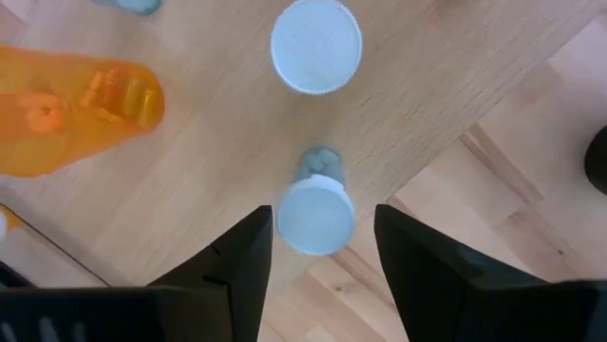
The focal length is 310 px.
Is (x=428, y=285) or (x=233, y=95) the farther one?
(x=233, y=95)

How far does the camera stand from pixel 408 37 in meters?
0.143

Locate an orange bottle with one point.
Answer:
(70, 108)

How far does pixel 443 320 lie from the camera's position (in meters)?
0.068

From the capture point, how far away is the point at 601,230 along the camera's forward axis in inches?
11.98

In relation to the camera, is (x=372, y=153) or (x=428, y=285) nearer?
(x=428, y=285)

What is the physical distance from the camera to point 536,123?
0.926 ft

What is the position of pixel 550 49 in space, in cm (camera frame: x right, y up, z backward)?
(11.3, 5.4, -13.8)

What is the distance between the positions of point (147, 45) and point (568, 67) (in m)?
0.332

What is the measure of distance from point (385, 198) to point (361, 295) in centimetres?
23.0

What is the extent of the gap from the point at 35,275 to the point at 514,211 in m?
0.574

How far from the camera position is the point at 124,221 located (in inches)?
7.37

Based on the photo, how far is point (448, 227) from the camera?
320 mm

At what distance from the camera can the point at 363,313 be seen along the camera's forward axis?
36.3 cm

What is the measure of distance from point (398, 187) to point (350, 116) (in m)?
0.047

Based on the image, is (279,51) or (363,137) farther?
(363,137)

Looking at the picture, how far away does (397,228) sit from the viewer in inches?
3.48

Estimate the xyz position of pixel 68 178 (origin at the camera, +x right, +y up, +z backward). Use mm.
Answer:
(-139, -6, -182)

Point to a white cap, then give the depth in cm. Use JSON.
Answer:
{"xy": [318, 214], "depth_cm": 10.6}
